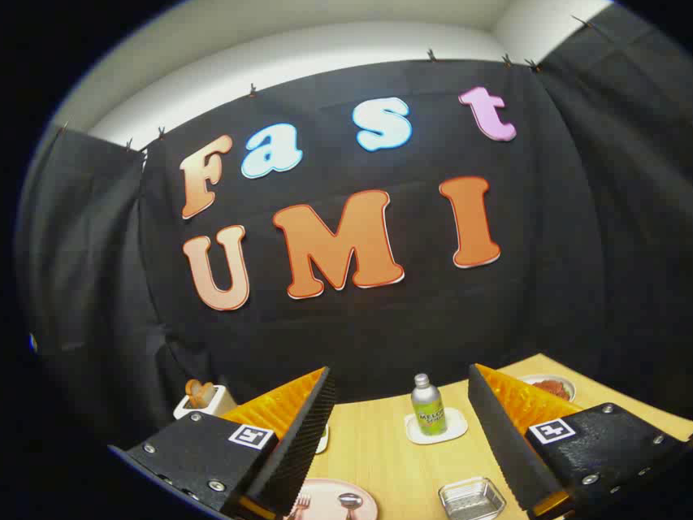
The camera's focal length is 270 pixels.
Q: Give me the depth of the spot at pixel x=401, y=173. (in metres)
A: 0.790 metres.
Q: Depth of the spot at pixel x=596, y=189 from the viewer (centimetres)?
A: That's 62.6 centimetres.
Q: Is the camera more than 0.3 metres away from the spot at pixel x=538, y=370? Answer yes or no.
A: Yes.
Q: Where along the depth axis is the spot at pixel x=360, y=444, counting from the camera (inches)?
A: Its depth is about 18.5 inches.
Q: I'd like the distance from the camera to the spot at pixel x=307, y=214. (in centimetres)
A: It's about 81.2 centimetres away.
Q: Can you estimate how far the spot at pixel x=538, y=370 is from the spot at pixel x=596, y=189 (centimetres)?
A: Around 78.6 centimetres, point to point.
